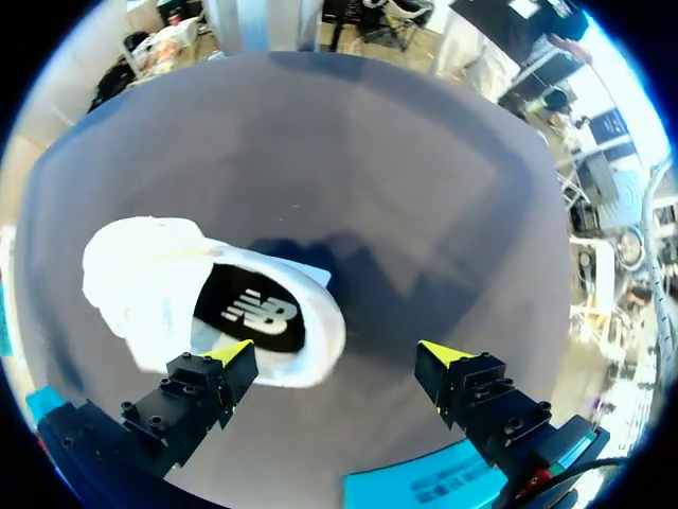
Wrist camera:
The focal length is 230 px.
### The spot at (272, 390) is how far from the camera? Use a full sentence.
The camera is separated from the spot at (272, 390) by 20.4 centimetres.

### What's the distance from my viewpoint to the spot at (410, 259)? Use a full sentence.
In camera coordinates, the spot at (410, 259) has a depth of 23.8 centimetres.

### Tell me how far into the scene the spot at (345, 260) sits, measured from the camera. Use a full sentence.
In camera coordinates, the spot at (345, 260) has a depth of 22.6 centimetres.

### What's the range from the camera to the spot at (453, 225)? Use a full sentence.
From the lens, the spot at (453, 225) is about 25.3 centimetres away.

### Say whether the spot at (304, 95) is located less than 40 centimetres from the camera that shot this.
yes

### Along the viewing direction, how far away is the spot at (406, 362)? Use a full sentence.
The spot at (406, 362) lies at roughly 23.0 centimetres from the camera.

